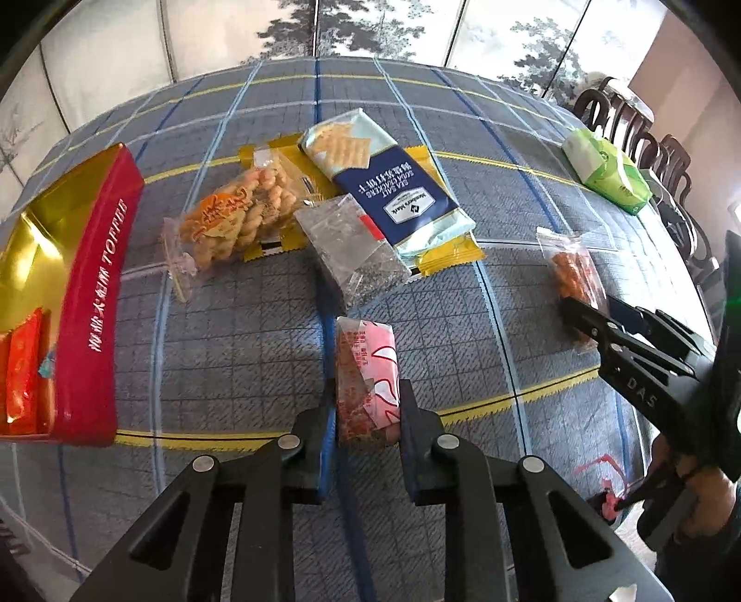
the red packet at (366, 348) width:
2 cm
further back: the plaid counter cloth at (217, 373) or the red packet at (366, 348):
The plaid counter cloth
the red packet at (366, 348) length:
5 cm
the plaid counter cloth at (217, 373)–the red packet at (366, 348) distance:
8 cm
